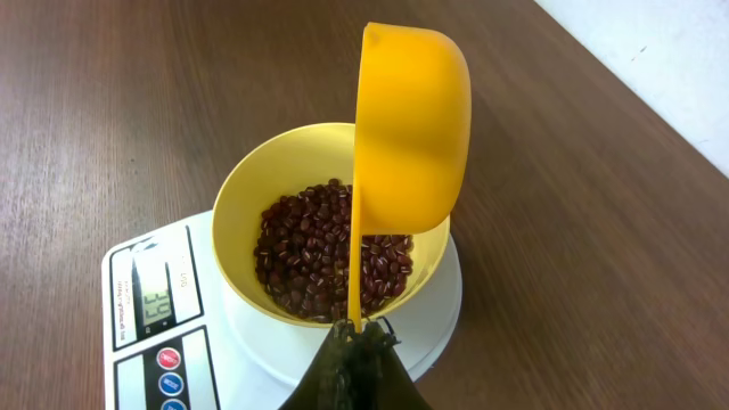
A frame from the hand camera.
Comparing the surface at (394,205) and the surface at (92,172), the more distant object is the surface at (92,172).
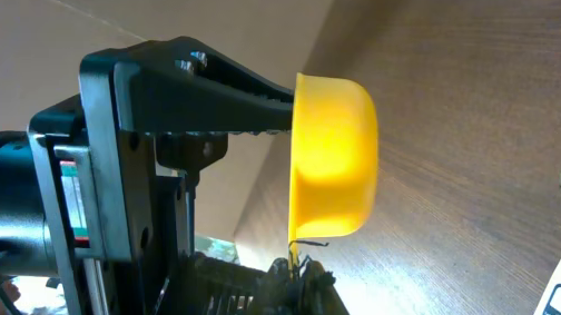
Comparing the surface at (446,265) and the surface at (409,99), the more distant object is the surface at (409,99).
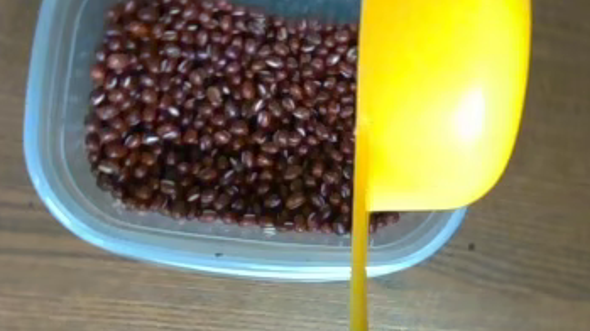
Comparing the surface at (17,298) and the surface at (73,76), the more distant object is the surface at (17,298).
